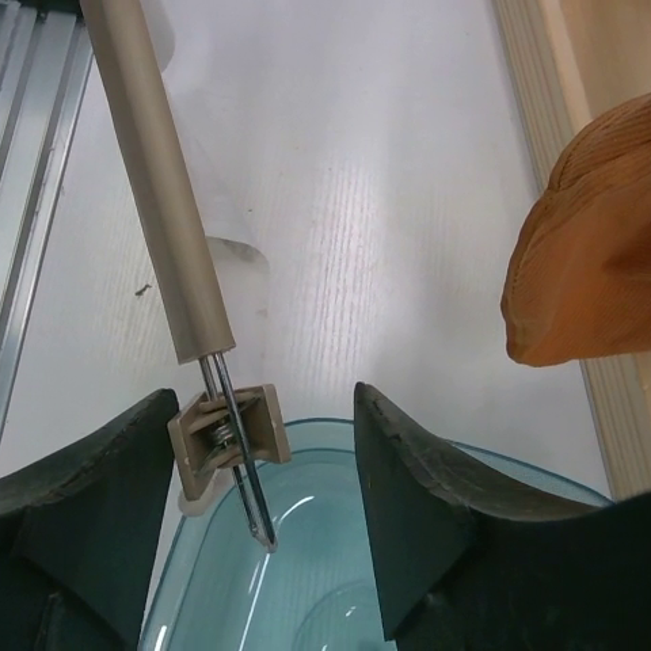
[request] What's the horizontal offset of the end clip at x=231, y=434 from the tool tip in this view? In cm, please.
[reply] 0.8 left
